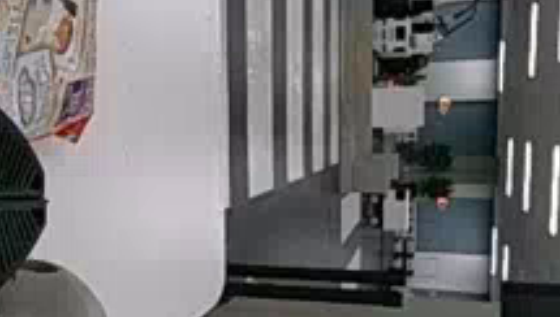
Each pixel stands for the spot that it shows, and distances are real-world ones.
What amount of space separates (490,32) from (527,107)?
191.34 inches

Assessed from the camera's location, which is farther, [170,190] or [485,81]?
[485,81]

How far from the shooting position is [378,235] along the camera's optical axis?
37.798ft

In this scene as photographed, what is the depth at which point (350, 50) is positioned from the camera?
281.11 inches

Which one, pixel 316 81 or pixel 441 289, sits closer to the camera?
pixel 316 81

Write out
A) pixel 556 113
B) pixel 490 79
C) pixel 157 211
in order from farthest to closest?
pixel 490 79 → pixel 556 113 → pixel 157 211

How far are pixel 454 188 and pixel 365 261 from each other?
21.482ft

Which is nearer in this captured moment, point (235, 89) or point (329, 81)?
point (235, 89)

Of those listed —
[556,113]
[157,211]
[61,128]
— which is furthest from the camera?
[556,113]

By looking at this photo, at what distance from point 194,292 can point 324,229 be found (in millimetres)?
5161

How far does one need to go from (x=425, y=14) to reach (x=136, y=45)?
9731 mm

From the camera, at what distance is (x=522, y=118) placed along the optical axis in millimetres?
11318

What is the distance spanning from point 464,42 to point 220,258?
52.011 feet

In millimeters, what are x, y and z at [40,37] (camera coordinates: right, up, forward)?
(-114, 58, 261)

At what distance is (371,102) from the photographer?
26.070 feet

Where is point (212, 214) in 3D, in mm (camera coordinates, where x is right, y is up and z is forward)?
(-77, -63, 624)

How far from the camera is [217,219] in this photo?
2.088 feet

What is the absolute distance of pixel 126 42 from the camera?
1.465 ft

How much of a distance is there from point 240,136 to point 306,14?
195.5 centimetres

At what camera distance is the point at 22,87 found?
255mm

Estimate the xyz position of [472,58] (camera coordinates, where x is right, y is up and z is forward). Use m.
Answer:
(4.888, 2.552, 15.336)

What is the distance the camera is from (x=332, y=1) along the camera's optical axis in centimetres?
596.0

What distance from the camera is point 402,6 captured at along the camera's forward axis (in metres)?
9.24
